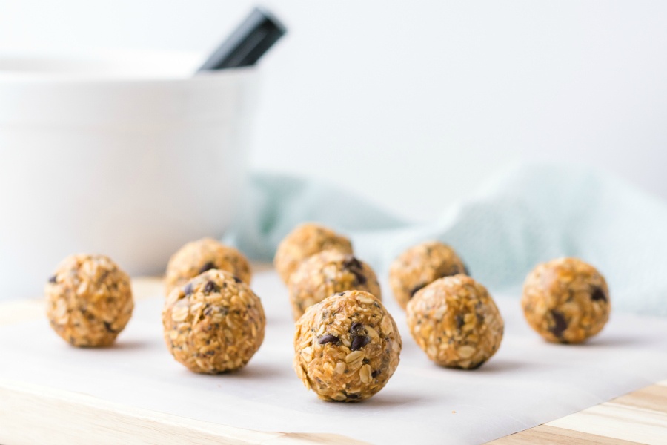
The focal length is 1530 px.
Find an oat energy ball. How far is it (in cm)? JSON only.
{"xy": [346, 347], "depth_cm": 53.8}
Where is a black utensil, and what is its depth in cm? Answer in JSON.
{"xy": [247, 41], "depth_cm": 75.4}
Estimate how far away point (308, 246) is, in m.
0.694
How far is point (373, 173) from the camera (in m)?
0.967
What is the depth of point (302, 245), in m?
0.696
